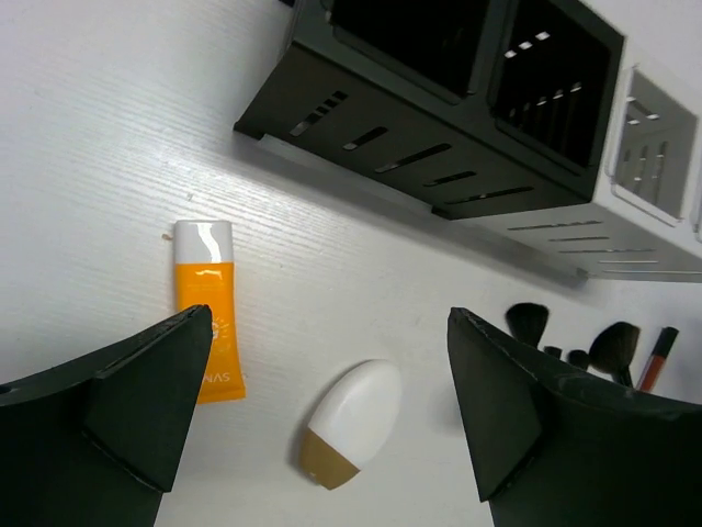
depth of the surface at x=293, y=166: 30.5 centimeters
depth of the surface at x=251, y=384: 29.6 centimeters
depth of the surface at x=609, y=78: 24.9 centimeters
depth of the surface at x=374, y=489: 33.8 centimeters
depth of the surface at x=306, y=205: 31.0 centimeters
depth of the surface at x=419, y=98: 19.5 centimeters
